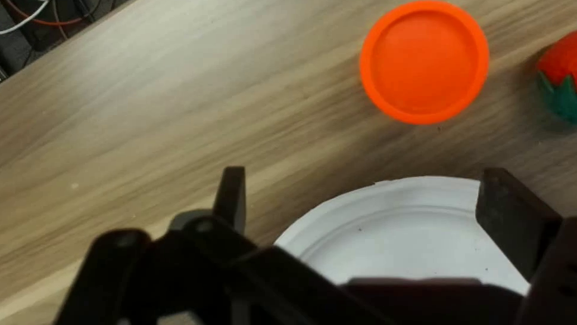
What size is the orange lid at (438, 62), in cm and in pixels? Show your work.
Physical size: about 5.1 cm
Opposite edges: (359, 62), (488, 62)
Size in the image = 488 - 359 = 129 px
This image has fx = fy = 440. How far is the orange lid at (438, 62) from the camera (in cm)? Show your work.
Depth = focal length * physical size / size in the image = 440 * 5.1 / 129 = 17.4 cm
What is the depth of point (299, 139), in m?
0.248
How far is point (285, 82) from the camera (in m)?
0.242
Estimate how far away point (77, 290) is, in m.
0.090
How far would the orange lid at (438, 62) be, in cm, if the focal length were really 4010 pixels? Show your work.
Depth = focal length * physical size / size in the image = 4010 * 5.1 / 129 = 158.5 cm
